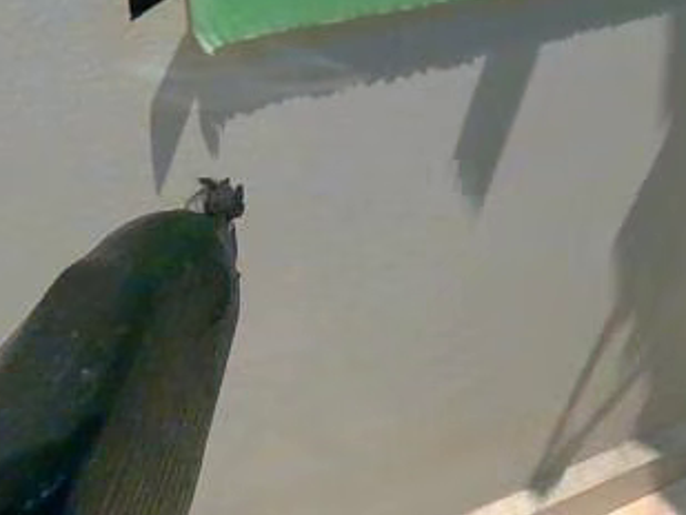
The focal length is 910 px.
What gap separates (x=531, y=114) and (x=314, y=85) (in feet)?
0.289

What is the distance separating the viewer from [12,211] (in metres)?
0.249

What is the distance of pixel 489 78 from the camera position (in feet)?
0.911

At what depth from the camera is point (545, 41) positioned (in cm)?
27.2

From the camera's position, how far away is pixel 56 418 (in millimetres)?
66

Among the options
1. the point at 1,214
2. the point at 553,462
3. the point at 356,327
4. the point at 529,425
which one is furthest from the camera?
the point at 553,462

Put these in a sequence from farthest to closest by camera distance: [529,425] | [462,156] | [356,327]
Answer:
1. [529,425]
2. [356,327]
3. [462,156]

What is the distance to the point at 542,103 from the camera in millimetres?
298

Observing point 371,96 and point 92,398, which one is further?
point 371,96

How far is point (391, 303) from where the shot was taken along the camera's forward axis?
36.5 cm

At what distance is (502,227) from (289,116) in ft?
0.416

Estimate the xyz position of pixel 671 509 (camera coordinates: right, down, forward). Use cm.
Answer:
(26.3, 20.1, 72.6)

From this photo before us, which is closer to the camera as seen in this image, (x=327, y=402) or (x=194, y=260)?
(x=194, y=260)

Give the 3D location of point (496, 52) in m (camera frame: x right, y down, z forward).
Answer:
(0.046, -0.062, 0.267)

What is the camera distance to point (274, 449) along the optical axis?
427 millimetres

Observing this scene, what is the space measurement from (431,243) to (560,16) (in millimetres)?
107

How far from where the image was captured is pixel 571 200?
0.359 m

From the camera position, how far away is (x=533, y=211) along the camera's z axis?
0.353 m

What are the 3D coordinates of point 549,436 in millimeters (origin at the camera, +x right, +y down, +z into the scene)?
(134, 115, 589)

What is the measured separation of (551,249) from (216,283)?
308mm

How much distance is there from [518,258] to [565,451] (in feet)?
0.977

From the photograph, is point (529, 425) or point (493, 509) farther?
point (493, 509)

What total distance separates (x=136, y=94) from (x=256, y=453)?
0.233 meters
